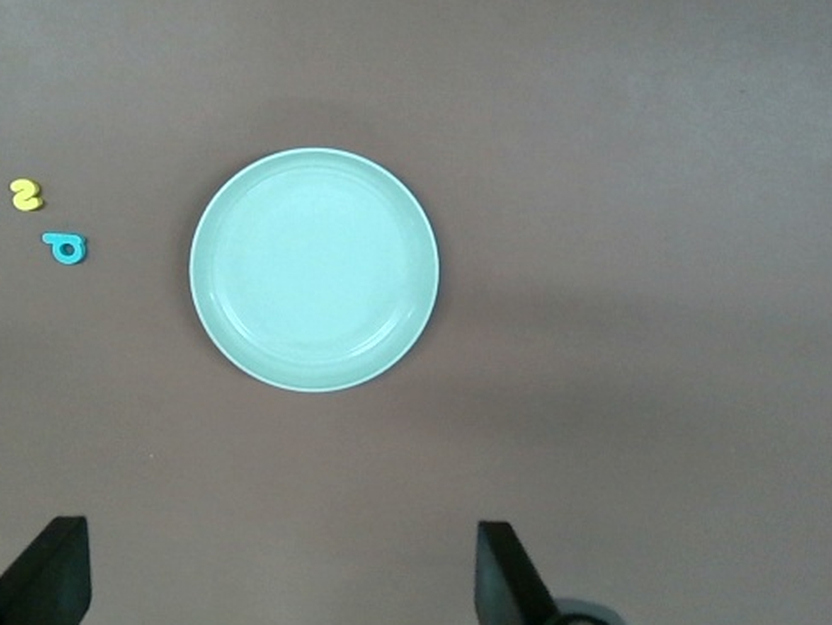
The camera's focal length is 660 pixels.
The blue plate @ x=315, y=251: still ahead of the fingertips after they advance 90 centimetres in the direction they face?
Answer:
No
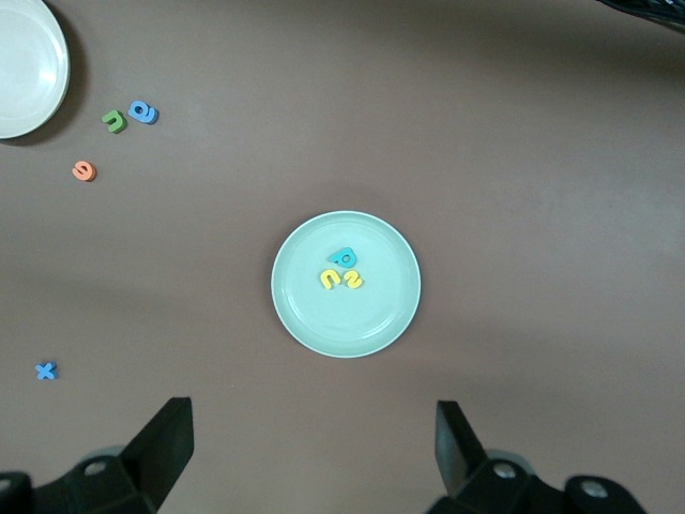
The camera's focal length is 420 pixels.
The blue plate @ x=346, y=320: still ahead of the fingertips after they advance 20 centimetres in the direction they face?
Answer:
Yes
